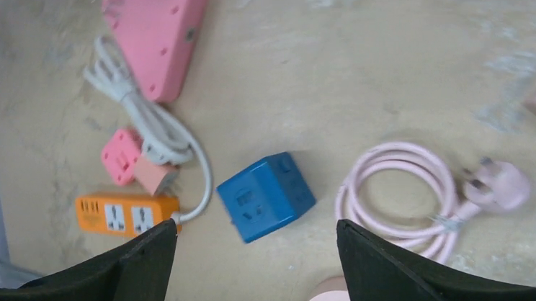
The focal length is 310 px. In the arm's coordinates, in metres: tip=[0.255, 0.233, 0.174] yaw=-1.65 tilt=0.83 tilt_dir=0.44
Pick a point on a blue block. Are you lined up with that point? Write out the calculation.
Blue block: pixel (266, 196)
Spot straight below the gripper: (341, 181)
Offset right in the picture ≈ -0.048 m
Offset up in the picture ≈ -0.008 m
Picture right, in the arm's axes = (cos(yaw), sin(yaw)) = (cos(-1.65), sin(-1.65)) = (-0.079, -0.997)
Picture up, in the arm's axes = (-sin(yaw), cos(yaw)) = (0.997, -0.079)
Move = offset right · picture right + offset up · picture up = -0.048 · (-0.079, -0.997) + (-0.008) · (0.997, -0.079) = (-0.004, 0.048) m
Goal = tip + move = (0.255, 0.233) + (-0.004, 0.048) = (0.251, 0.281) m
Distance to move = √((-0.004)² + 0.048²) = 0.048 m
Lined up (within 0.02 m)? 0.048 ≥ 0.02, so no
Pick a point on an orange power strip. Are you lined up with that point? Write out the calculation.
Orange power strip: pixel (114, 214)
Spot straight below the gripper: (341, 181)
Offset right in the picture ≈ -0.275 m
Offset up in the picture ≈ -0.058 m
Picture right, in the arm's axes = (cos(yaw), sin(yaw)) = (cos(-1.65), sin(-1.65)) = (-0.079, -0.997)
Picture up, in the arm's axes = (-sin(yaw), cos(yaw)) = (0.997, -0.079)
Move = offset right · picture right + offset up · picture up = -0.275 · (-0.079, -0.997) + (-0.058) · (0.997, -0.079) = (-0.036, 0.279) m
Goal = tip + move = (0.255, 0.233) + (-0.036, 0.279) = (0.219, 0.512) m
Distance to move = √((-0.036)² + 0.279²) = 0.281 m
Lined up (within 0.02 m)? 0.281 ≥ 0.02, so no
